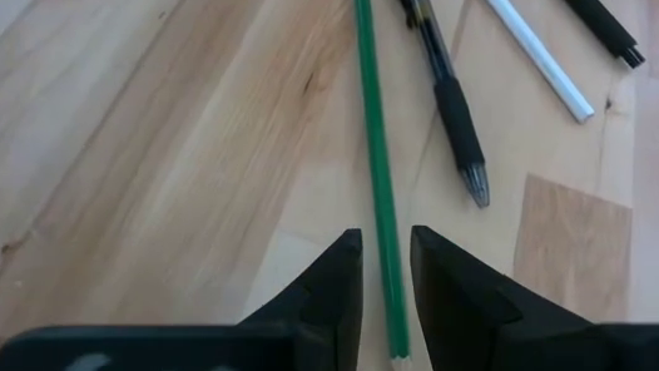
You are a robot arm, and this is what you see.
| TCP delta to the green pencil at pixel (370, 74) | 0.1 cm left, 3.6 cm up and 8.1 cm forward |
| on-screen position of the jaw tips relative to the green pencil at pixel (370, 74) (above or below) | below |
